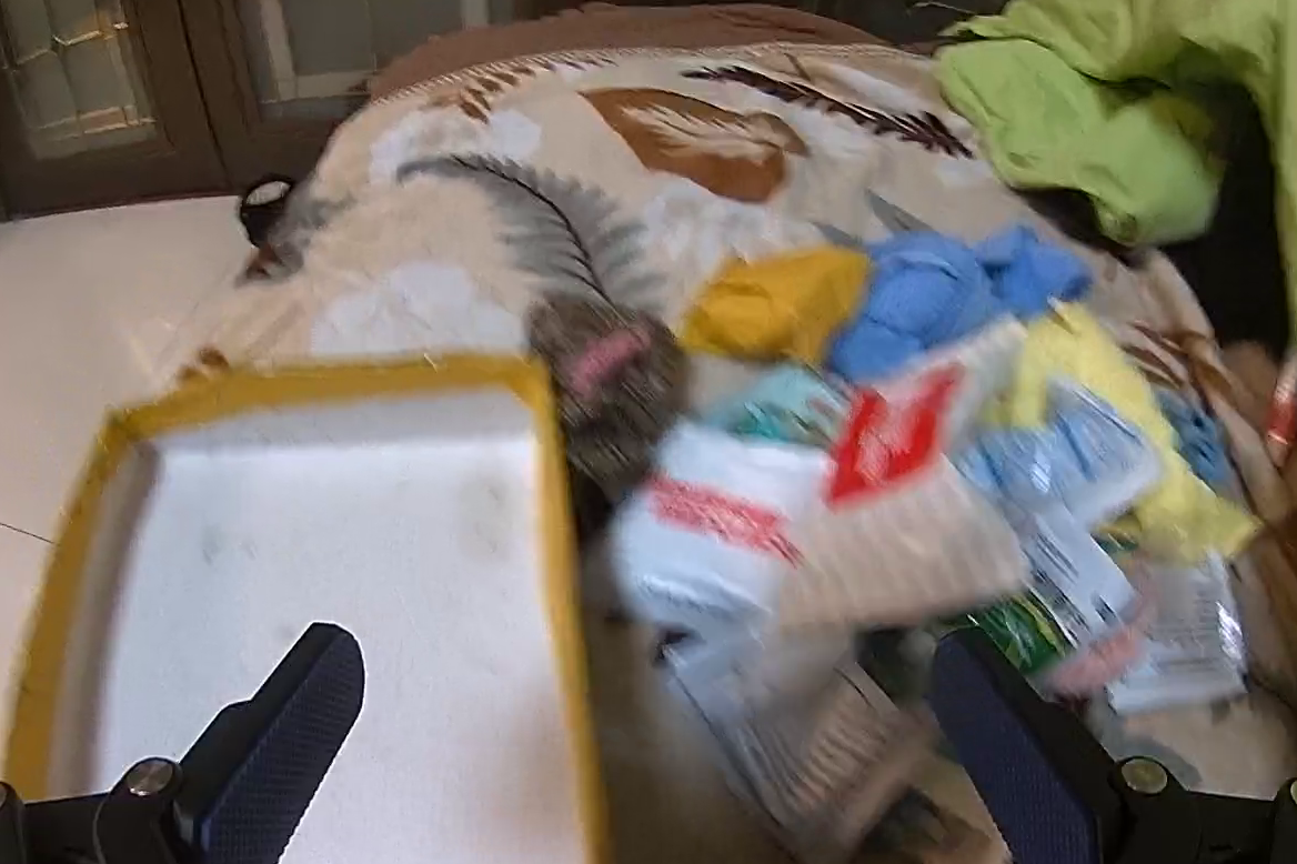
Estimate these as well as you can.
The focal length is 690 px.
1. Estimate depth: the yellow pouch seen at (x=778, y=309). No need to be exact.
0.25 m.
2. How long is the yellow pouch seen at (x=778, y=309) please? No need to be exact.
0.07 m.
